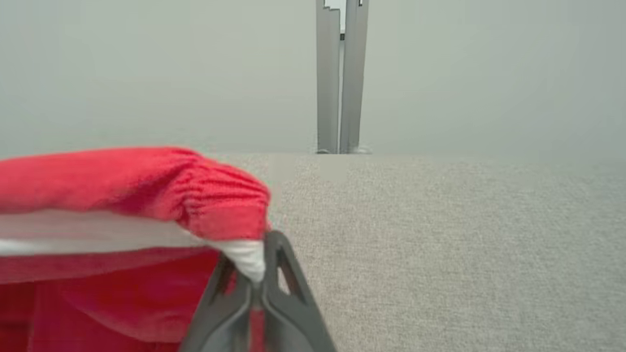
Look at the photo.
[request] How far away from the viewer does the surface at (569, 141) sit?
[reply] The surface at (569, 141) sits about 697 millimetres away.
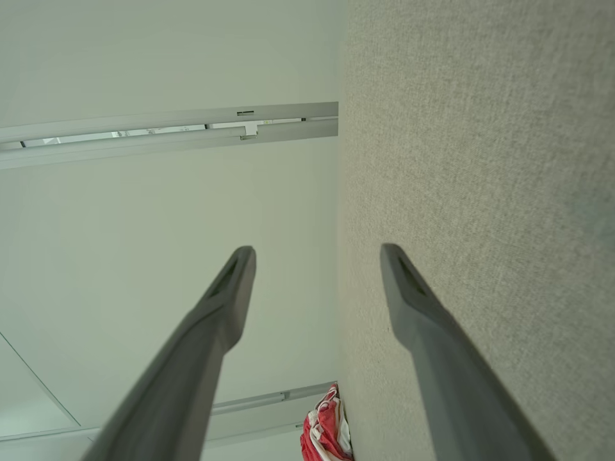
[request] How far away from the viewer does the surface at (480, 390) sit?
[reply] The surface at (480, 390) sits about 60 millimetres away.
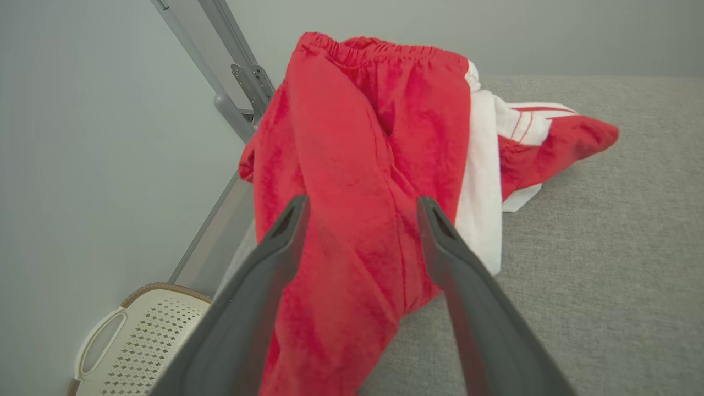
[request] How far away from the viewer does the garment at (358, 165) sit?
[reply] The garment at (358, 165) sits about 123 millimetres away.
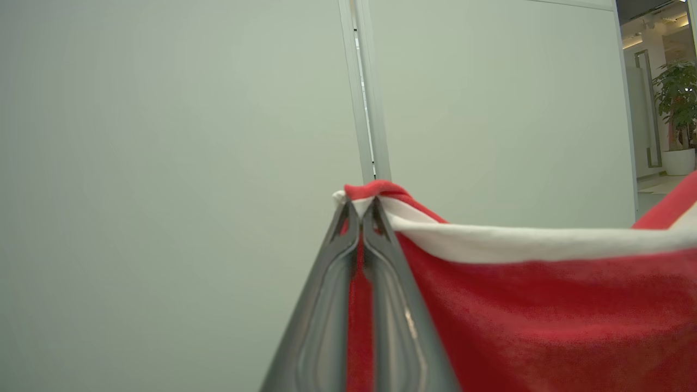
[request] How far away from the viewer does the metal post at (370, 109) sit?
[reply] The metal post at (370, 109) sits about 622 millimetres away.
